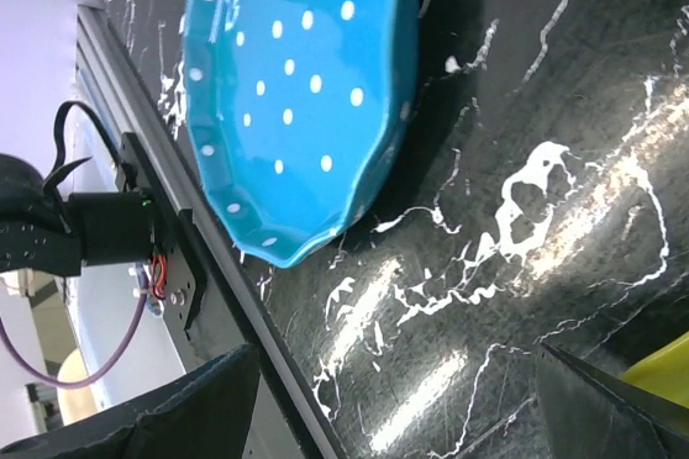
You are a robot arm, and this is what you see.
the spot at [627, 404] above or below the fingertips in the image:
below
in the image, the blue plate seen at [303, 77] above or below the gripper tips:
above
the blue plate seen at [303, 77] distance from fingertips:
16.0 cm
